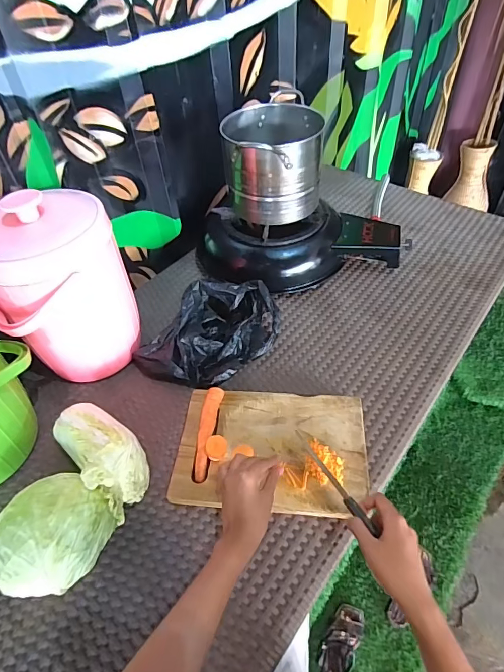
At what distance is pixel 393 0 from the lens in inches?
53.36

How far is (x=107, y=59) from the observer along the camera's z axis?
2.367 feet

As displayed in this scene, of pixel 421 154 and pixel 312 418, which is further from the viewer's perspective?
pixel 421 154

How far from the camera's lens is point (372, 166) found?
175.3cm

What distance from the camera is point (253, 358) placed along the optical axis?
791 mm

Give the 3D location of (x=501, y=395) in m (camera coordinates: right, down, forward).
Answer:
(1.008, 0.240, 1.598)

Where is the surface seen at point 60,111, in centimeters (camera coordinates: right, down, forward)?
(-34.1, -39.8, 70.3)

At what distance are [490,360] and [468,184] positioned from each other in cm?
96.2

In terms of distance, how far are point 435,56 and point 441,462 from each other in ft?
5.666

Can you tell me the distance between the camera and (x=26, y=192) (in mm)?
594

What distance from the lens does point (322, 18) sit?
3.694 feet

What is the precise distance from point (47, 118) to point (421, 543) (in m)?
1.533

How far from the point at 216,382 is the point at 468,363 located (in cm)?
133.5

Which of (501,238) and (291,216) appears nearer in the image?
(291,216)

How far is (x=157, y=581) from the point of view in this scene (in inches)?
21.06

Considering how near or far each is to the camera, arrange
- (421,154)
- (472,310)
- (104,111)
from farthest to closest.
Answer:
1. (421,154)
2. (472,310)
3. (104,111)

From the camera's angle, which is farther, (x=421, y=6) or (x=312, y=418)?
(x=421, y=6)

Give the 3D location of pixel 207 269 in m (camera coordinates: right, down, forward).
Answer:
(-0.109, -0.165, 0.980)

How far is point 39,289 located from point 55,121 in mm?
329

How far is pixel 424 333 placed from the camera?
0.815m

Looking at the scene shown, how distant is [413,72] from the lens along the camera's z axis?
171.2 cm

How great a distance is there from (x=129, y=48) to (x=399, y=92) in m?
1.350

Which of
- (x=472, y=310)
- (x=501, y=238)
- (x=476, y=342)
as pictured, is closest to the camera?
(x=472, y=310)
